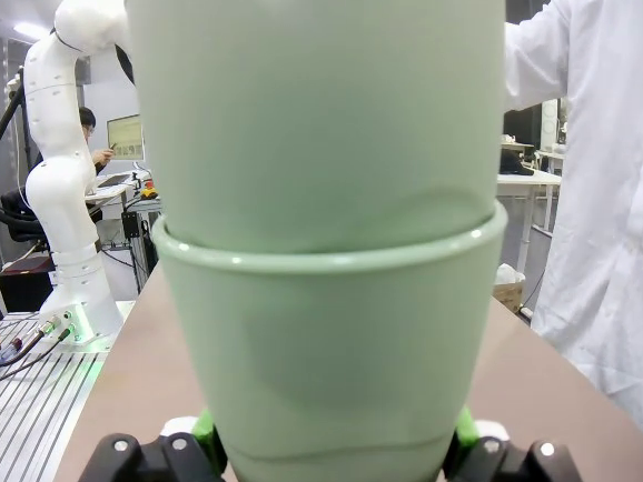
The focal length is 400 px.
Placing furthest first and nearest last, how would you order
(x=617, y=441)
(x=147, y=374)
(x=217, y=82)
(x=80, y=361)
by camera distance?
(x=80, y=361)
(x=147, y=374)
(x=617, y=441)
(x=217, y=82)

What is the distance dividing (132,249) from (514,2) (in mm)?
6397

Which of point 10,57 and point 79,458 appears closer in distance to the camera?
point 79,458

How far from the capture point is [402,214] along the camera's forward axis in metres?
0.062

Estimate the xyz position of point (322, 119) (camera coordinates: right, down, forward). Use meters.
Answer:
(0.000, -0.018, 0.056)

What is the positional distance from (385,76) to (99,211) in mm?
2625

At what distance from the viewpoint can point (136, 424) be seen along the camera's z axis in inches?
14.37

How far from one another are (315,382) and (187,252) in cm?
3.3

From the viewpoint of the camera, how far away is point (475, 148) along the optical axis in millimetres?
64

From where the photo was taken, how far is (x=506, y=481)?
0.082 metres

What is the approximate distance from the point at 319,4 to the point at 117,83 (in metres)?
5.024

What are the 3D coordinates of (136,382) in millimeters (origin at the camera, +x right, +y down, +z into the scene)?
(-229, 174, 437)

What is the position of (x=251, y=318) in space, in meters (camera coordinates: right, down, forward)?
(-0.012, 0.013, 0.067)

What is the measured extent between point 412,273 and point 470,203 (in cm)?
1.6

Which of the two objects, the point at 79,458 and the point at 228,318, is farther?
the point at 79,458

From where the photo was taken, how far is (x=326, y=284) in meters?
0.062

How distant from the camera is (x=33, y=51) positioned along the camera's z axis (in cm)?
57.3

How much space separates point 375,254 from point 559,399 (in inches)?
17.43

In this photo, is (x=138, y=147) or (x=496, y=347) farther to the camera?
(x=138, y=147)

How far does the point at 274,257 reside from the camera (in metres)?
0.064

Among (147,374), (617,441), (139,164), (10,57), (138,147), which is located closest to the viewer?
(617,441)

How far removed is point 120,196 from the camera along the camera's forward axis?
2.186 metres

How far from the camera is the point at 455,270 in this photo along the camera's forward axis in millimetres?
67
